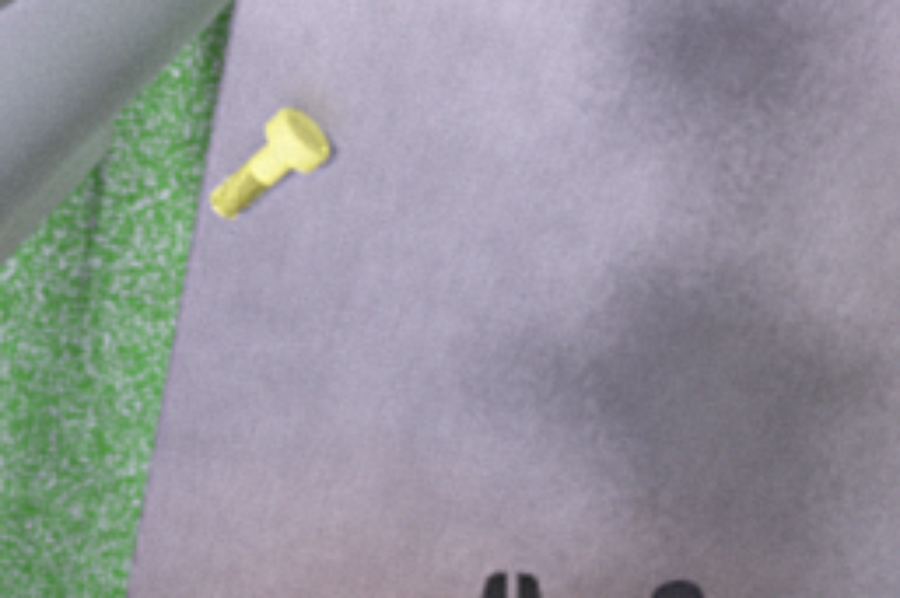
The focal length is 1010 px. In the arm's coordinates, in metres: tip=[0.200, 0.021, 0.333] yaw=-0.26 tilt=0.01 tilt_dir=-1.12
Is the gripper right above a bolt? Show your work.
Bolt: pixel (274, 159)
Going straight down, the gripper lands at: (520, 15)
Offset right in the picture: about -0.083 m
Offset up in the picture: about -0.048 m
Picture right, in the arm's axes = (cos(yaw), sin(yaw)) = (cos(-0.26), sin(-0.26)) = (0.966, -0.257)
Picture up, in the arm's axes = (-sin(yaw), cos(yaw)) = (0.257, 0.966)
Move = offset right * picture right + offset up * picture up = -0.083 * (0.966, -0.257) + (-0.048) * (0.257, 0.966) = (-0.093, -0.025) m
Goal = tip + move = (0.200, 0.021) + (-0.093, -0.025) = (0.107, -0.004) m
Length of the move = sqrt((-0.093)^2 + (-0.025)^2) = 0.096 m
Lined up (within 0.02 m)? 0.096 >= 0.02, so no
